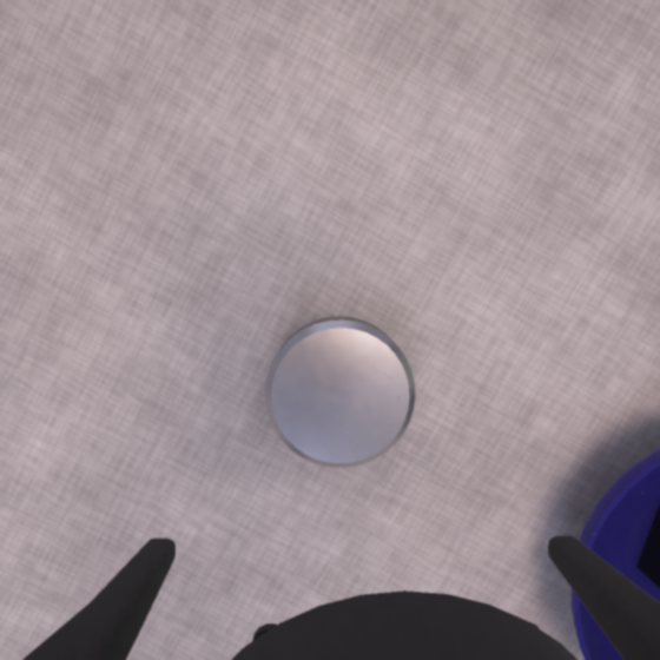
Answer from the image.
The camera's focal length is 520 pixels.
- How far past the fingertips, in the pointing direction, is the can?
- 15.8 centimeters
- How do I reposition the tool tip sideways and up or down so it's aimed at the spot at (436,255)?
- Right 5.9 centimeters; up 8.1 centimeters
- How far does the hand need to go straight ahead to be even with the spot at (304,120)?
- 19.3 centimeters
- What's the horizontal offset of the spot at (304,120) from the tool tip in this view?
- Left 2.1 centimeters
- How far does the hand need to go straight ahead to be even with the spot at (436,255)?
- 19.2 centimeters
